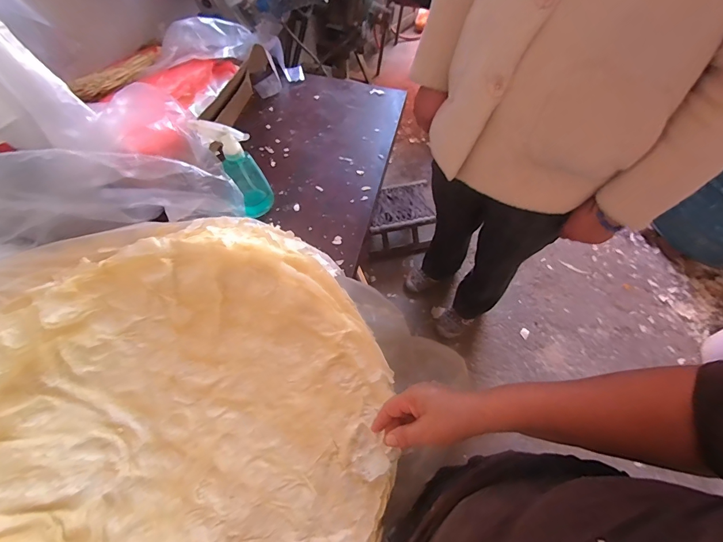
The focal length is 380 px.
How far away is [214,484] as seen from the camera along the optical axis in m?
0.447

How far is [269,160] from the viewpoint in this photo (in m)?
0.805

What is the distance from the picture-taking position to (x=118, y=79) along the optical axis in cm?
72.9

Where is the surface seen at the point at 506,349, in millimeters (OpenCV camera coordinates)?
(533, 288, 1380)

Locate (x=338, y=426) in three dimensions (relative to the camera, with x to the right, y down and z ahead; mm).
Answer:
(-29, 195, 472)

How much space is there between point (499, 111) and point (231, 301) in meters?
0.493

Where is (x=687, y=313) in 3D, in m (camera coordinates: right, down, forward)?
(1.244, 0.164, 1.435)

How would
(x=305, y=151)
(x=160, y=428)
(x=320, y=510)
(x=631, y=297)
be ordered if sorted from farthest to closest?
1. (x=631, y=297)
2. (x=305, y=151)
3. (x=160, y=428)
4. (x=320, y=510)

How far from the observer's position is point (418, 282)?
4.762 ft

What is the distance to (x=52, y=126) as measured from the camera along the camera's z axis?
0.539 metres

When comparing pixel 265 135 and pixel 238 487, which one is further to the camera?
pixel 265 135

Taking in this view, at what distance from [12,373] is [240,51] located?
28.94 inches

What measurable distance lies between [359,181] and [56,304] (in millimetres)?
542

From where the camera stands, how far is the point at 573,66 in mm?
511

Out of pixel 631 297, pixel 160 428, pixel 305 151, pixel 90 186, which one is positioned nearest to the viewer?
pixel 160 428

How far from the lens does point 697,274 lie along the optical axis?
154.5 cm

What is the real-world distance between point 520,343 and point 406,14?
205.2 cm

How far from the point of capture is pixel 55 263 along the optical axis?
53.6cm

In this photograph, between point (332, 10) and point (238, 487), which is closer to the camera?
point (238, 487)

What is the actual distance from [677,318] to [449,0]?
1.437 m

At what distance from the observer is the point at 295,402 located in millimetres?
491

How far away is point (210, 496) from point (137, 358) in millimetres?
212

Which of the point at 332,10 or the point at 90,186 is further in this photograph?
the point at 332,10
